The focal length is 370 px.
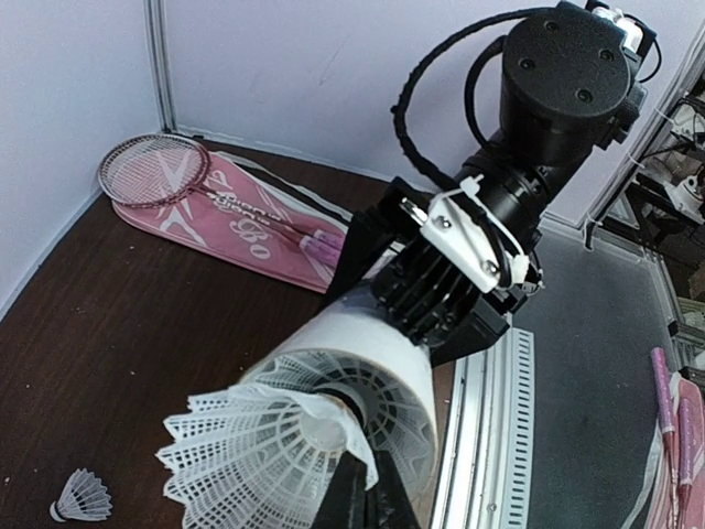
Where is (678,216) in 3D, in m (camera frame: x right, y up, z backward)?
(1.070, 0.199, -0.933)

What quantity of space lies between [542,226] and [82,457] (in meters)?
0.896

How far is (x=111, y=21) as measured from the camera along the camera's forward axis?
0.479 m

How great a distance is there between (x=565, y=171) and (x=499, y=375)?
377 mm

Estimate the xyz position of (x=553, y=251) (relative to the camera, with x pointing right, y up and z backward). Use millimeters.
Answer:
(387, 48, -683)

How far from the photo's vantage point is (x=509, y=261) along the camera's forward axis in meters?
0.140

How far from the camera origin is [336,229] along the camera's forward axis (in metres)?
0.602

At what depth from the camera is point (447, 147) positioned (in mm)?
701

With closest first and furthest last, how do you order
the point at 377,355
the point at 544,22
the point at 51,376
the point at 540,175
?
the point at 377,355 < the point at 544,22 < the point at 540,175 < the point at 51,376

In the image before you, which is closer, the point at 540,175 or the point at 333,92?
the point at 540,175

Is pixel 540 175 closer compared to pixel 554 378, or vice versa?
pixel 540 175

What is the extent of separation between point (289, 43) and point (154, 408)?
65.8cm

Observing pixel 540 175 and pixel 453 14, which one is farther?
pixel 453 14

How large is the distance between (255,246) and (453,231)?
1.539 ft

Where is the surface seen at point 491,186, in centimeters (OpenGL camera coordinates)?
(7.1, 4.9, -19.1)

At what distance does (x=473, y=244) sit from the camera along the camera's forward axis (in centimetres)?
14.0

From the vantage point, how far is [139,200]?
22.47 inches

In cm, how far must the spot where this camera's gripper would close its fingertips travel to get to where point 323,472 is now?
2.7

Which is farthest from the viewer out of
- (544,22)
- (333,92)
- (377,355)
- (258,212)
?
(333,92)

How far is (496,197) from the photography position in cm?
19.0

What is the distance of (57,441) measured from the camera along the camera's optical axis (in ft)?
1.092

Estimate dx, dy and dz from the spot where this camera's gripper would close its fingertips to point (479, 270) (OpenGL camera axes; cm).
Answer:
(4.3, 5.5, -4.1)

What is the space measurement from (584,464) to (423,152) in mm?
635

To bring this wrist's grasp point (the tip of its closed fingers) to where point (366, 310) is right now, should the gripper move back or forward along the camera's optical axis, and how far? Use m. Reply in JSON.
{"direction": "forward", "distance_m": 0.045}

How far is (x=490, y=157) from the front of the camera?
7.83 inches

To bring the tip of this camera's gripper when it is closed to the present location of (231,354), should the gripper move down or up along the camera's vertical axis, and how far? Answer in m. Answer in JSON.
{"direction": "down", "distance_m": 0.051}

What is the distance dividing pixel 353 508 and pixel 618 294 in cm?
78.4
